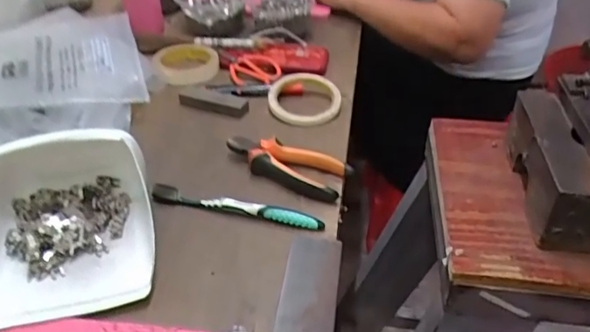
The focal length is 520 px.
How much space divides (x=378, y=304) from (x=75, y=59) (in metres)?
0.676

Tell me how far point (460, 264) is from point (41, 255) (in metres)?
0.407

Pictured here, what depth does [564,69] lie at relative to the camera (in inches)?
81.18

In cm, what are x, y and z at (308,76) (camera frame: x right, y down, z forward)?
(1.9, -12.9, 74.7)

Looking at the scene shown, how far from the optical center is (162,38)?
837 millimetres

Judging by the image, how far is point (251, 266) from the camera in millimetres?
495

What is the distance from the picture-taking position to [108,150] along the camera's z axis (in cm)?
55.5

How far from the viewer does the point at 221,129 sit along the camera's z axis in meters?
0.673

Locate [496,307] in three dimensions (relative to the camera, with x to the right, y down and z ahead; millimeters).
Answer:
(215, 151, 554)

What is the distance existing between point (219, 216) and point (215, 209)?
0.036 ft

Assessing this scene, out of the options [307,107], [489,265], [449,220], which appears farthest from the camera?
[307,107]

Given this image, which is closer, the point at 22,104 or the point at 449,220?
the point at 449,220

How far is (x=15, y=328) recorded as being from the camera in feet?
1.382

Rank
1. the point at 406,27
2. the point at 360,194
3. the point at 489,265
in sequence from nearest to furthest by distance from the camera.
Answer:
the point at 489,265 → the point at 406,27 → the point at 360,194

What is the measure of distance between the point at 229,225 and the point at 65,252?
155 millimetres

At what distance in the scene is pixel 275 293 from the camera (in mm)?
466

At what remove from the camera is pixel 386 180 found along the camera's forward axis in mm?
1633

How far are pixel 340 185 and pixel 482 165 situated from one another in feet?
0.685

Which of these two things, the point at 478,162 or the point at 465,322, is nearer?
the point at 465,322

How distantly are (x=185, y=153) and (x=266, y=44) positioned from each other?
10.95 inches

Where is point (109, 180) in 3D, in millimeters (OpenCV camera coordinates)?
(-198, 15, 557)

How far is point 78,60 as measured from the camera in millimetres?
739

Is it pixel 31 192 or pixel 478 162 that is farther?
pixel 478 162
